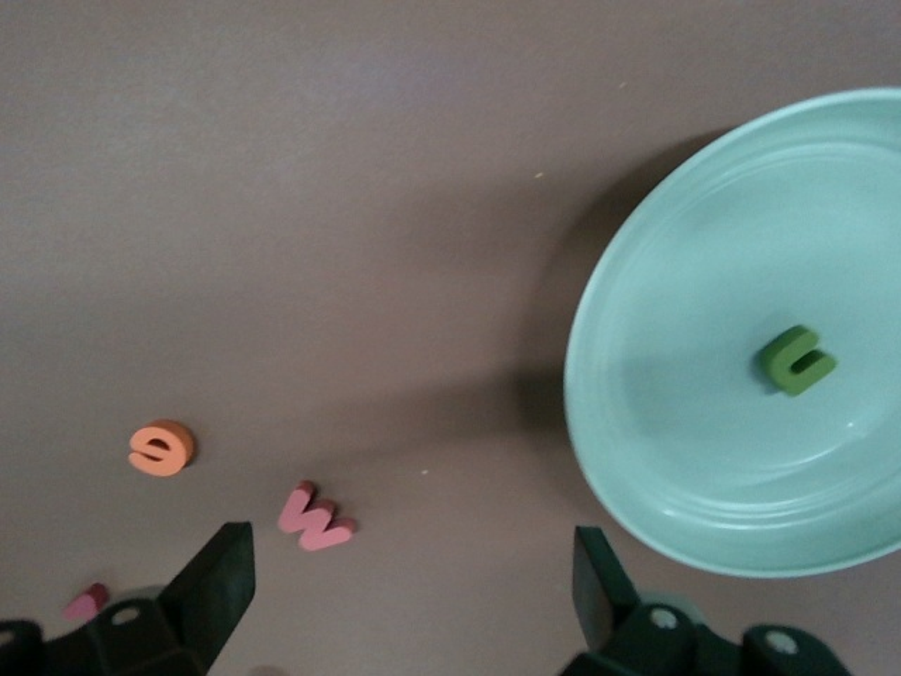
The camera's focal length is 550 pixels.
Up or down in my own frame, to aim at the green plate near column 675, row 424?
up
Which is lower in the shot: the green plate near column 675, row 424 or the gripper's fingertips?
the gripper's fingertips
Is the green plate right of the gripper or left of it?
right
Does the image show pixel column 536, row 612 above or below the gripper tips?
below
